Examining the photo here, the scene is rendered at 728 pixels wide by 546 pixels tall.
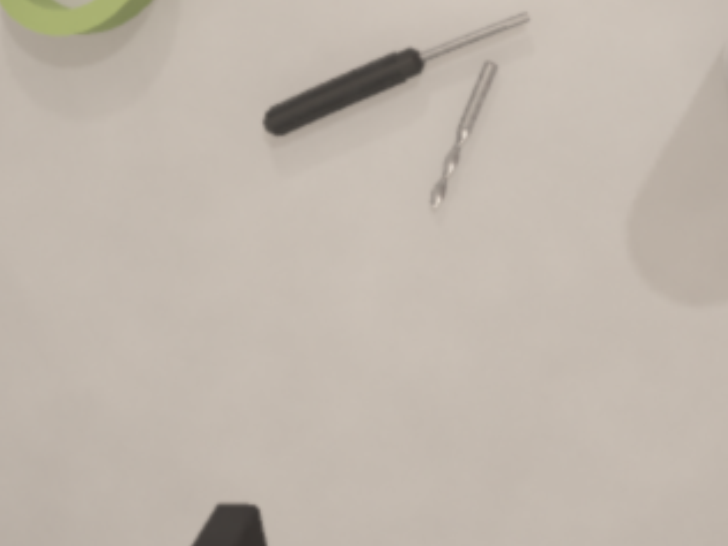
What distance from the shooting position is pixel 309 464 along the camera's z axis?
432 mm

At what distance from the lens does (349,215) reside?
391mm

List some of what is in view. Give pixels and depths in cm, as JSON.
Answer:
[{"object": "screwdriver", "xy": [367, 81], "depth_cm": 35.9}]

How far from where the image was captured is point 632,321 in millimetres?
375

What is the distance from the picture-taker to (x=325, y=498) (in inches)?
17.15

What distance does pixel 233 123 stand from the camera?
0.39 m

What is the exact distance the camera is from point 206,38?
0.38 m

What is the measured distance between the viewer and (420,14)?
14.16 inches

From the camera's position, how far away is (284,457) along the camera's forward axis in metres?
0.43
